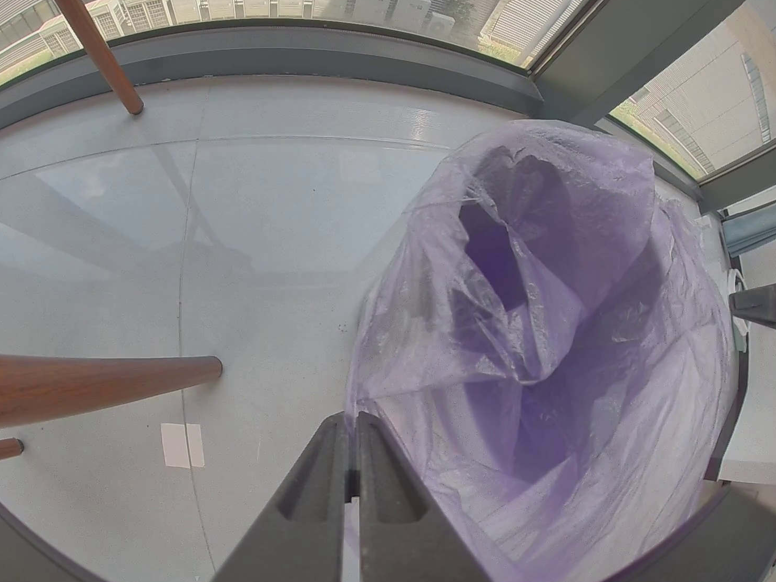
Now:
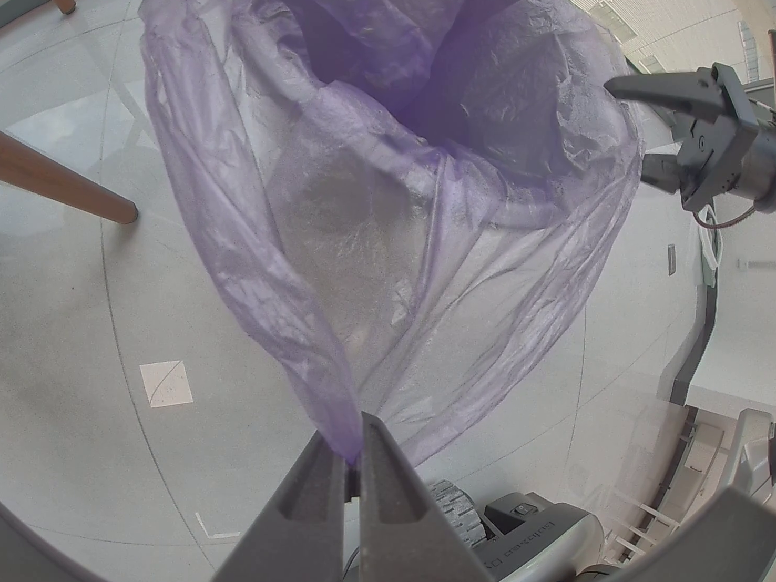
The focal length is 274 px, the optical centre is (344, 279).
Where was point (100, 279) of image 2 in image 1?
[179, 423]
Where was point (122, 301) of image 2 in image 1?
[202, 447]
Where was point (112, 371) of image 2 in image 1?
[185, 504]
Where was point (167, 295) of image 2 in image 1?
[250, 448]
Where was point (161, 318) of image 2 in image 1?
[242, 467]
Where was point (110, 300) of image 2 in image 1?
[189, 444]
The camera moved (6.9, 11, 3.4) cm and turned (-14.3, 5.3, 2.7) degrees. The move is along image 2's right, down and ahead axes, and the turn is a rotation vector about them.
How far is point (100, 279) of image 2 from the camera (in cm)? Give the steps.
Match in image 1: (179, 423)
Lens distortion: too large to triangulate
Depth ≈ 25.2 cm
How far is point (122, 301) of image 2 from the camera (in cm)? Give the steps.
Match in image 1: (202, 447)
Lens distortion: too large to triangulate
Depth ≈ 26.0 cm
